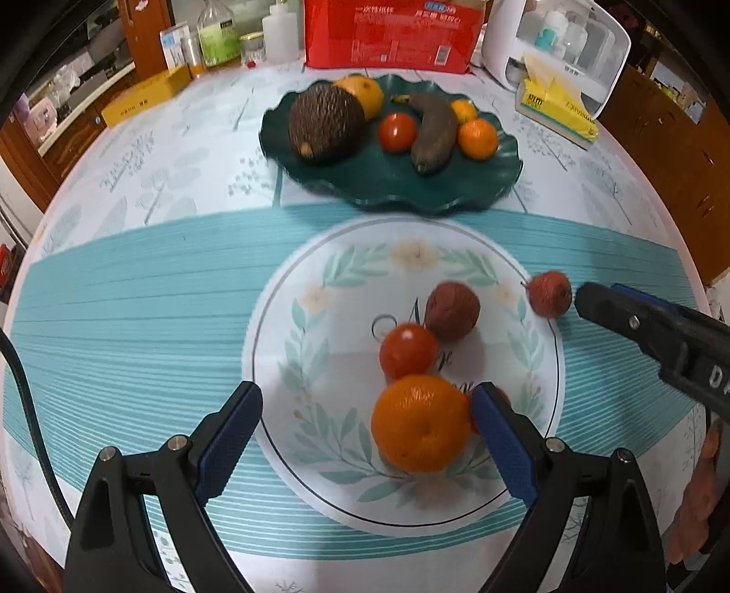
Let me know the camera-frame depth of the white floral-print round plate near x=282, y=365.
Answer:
5.8 in.
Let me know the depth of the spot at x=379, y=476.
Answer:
5.0 in.
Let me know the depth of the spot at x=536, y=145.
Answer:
10.3 in.
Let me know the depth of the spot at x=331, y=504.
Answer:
4.7 in.
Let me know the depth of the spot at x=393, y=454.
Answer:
4.2 in.
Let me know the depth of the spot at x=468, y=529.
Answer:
4.5 in.
